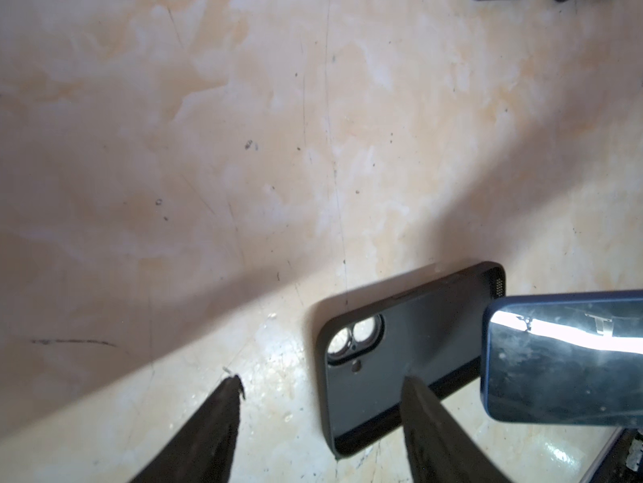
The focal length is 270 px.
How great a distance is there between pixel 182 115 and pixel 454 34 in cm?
16.1

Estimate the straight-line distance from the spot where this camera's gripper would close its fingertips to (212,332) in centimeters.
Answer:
5.2

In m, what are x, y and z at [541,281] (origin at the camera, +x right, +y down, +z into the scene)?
(0.190, 0.033, 0.235)

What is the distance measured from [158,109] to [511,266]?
0.25m

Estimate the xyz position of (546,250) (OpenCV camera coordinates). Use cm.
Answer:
(19.3, 0.7, 23.3)

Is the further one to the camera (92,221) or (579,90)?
(579,90)

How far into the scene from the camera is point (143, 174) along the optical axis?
10.0 cm

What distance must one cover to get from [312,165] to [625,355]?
0.17 m

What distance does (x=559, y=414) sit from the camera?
144 millimetres

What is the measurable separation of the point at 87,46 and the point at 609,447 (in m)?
0.60

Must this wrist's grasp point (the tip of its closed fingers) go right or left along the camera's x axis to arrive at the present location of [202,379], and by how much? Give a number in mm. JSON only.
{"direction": "left", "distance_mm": 50}

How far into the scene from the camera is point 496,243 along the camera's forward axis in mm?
201

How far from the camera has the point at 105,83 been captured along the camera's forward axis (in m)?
0.09

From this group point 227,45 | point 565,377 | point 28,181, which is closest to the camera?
point 28,181

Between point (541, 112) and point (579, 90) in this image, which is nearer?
point (541, 112)

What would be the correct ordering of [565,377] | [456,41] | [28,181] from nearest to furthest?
[28,181] < [565,377] < [456,41]

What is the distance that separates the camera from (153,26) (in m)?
0.10

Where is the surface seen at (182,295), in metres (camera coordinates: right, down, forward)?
(-0.057, 0.021, 0.110)

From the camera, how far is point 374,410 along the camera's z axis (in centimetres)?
16.2

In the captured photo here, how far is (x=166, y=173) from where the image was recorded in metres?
0.10

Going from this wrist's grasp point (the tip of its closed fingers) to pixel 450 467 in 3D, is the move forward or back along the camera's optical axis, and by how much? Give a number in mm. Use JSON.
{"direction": "back", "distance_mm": 33}

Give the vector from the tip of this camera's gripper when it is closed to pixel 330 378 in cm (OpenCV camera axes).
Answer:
(0.6, 1.7, 4.9)

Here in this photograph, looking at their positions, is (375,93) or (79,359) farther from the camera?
(375,93)

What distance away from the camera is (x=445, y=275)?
17.9 cm

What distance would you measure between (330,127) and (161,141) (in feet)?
0.24

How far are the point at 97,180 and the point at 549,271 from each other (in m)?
0.32

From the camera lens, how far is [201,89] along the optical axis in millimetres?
105
